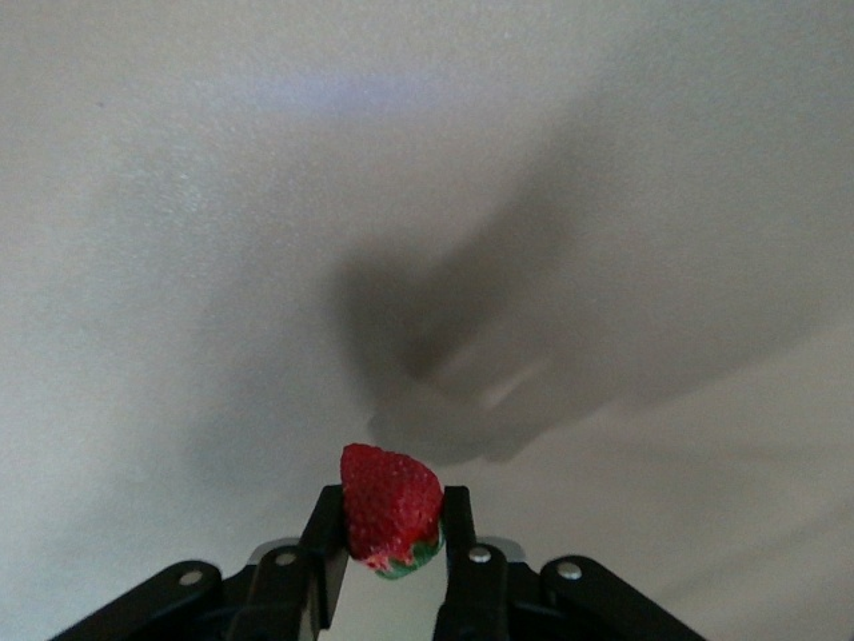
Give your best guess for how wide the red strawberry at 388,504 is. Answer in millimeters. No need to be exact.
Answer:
27
